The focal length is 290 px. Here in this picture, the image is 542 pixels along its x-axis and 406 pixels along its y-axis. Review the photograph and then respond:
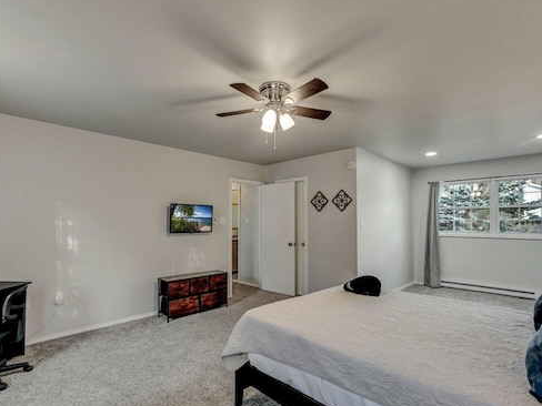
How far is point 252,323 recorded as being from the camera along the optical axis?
2.05 meters

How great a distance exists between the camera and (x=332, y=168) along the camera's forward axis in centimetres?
477

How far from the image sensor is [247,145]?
4306 mm

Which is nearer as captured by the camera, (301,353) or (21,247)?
(301,353)

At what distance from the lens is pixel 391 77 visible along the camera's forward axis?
2359mm

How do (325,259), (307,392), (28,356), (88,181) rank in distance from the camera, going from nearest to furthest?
(307,392), (28,356), (88,181), (325,259)

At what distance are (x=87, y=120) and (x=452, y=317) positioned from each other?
3.92m

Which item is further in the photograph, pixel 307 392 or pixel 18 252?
pixel 18 252

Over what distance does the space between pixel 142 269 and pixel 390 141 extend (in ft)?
12.8

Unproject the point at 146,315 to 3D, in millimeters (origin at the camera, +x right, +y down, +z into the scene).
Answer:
(-1744, 1572, 3952)

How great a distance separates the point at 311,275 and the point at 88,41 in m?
4.24

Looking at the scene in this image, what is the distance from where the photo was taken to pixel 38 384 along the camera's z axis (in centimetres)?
224

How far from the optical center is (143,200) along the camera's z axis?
404 centimetres

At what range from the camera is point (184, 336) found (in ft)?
10.7

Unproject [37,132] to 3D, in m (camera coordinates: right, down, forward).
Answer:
(-2.63, -0.79, 3.21)

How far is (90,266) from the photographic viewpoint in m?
3.51

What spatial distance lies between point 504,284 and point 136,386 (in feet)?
19.5

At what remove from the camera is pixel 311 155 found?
5031 millimetres

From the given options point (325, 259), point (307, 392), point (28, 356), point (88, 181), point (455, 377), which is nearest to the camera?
point (455, 377)

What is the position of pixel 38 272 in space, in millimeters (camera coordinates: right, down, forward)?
(-2597, 776, 3131)

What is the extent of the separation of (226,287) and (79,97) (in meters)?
3.07

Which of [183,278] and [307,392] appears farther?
[183,278]

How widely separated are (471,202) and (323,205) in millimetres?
3017
